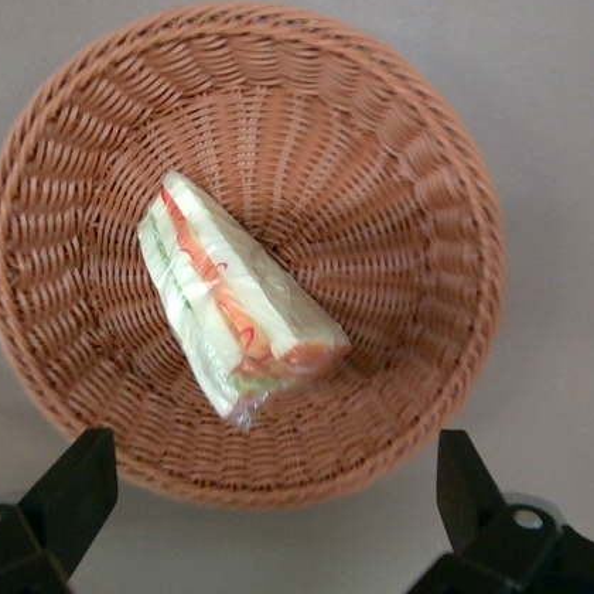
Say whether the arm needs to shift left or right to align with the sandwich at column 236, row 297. Left
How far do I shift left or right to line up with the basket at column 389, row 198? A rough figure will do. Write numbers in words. Five centimetres to the right
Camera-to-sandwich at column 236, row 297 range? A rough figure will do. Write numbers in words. Twenty-six centimetres
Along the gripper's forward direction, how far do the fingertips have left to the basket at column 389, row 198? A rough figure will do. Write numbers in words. Nineteen centimetres
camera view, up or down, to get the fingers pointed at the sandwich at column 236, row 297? Up
